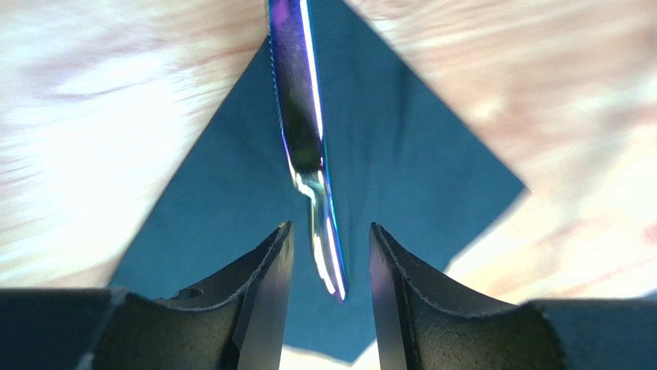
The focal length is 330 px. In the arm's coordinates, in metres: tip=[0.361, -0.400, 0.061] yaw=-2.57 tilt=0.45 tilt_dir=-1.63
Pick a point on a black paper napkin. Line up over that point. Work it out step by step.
Black paper napkin: pixel (421, 180)
Going straight down, the gripper lands at: (312, 188)
Offset right in the picture ≈ 0.068 m
Offset up in the picture ≈ -0.005 m (as if seen from straight overhead; perspective puts the point's pixel above the landing spot)
Picture right, in the arm's axes = (cos(yaw), sin(yaw)) = (cos(-2.57), sin(-2.57)) = (-0.841, -0.541)
Picture up, in the arm's axes = (-sin(yaw), cos(yaw)) = (0.541, -0.841)
Move = offset right · picture right + offset up · picture up = 0.068 · (-0.841, -0.541) + (-0.005) · (0.541, -0.841) = (-0.060, -0.033) m
Target = tip + move = (0.361, -0.400) + (-0.060, -0.033) = (0.301, -0.433) m
Length of the move = √((-0.060)² + (-0.033)²) = 0.068 m
Lined up to begin with (within 0.02 m)? 0.068 ≥ 0.02, so no
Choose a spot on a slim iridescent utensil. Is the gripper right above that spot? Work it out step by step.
Slim iridescent utensil: pixel (290, 23)
Going straight down, the gripper lands at: (312, 188)
Offset right in the picture ≈ -0.008 m
Offset up in the picture ≈ 0.081 m
Picture right, in the arm's axes = (cos(yaw), sin(yaw)) = (cos(-2.57), sin(-2.57)) = (-0.841, -0.541)
Picture up, in the arm's axes = (-sin(yaw), cos(yaw)) = (0.541, -0.841)
Move = offset right · picture right + offset up · picture up = -0.008 · (-0.841, -0.541) + 0.081 · (0.541, -0.841) = (0.051, -0.064) m
Target = tip + move = (0.361, -0.400) + (0.051, -0.064) = (0.412, -0.464) m
Length of the move = √(0.051² + (-0.064)²) = 0.082 m
Lined up (within 0.02 m)? 0.082 ≥ 0.02, so no
